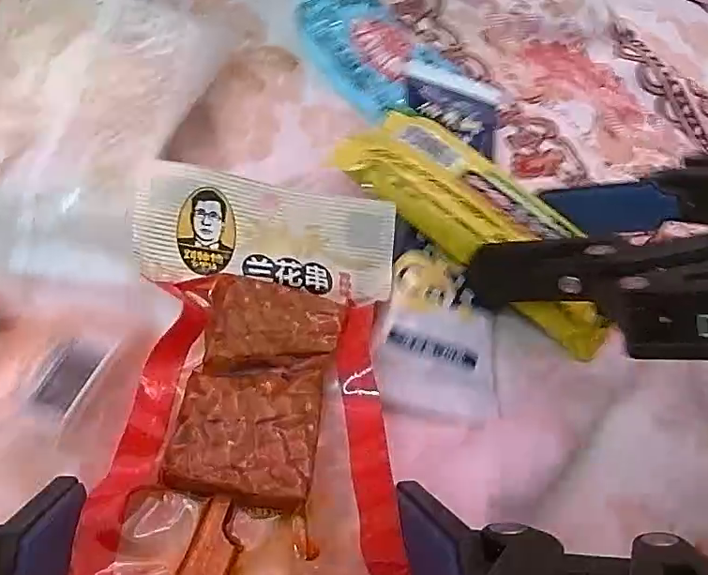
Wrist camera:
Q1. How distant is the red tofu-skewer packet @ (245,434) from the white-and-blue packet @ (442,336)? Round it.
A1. 3 inches

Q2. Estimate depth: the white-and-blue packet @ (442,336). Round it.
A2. 8 inches

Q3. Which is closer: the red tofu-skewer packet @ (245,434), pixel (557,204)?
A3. the red tofu-skewer packet @ (245,434)

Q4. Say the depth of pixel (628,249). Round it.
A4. 7 inches

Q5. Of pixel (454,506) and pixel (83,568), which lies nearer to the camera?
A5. pixel (83,568)

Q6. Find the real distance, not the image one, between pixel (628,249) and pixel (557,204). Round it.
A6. 3 inches

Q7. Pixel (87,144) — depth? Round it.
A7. 8 inches

